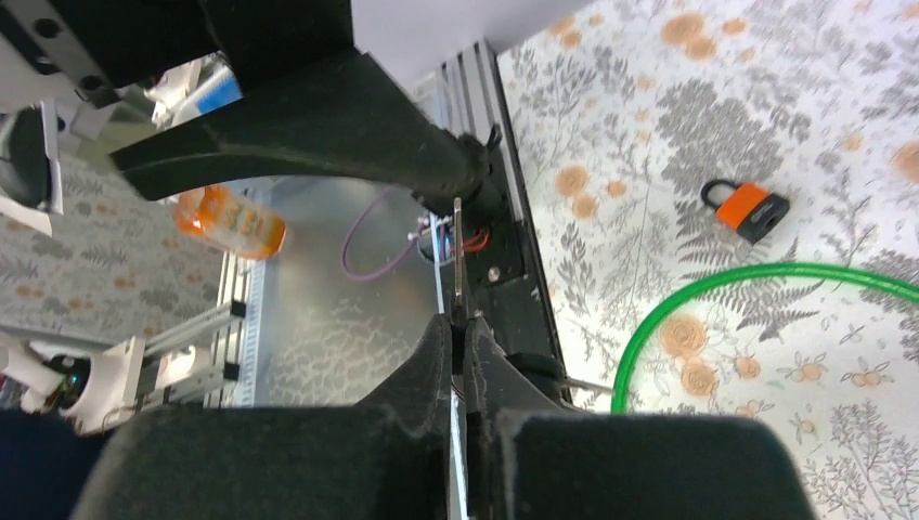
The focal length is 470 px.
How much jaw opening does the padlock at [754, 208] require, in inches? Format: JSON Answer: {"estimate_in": 1.7}
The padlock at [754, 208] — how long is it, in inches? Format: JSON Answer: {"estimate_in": 2.7}
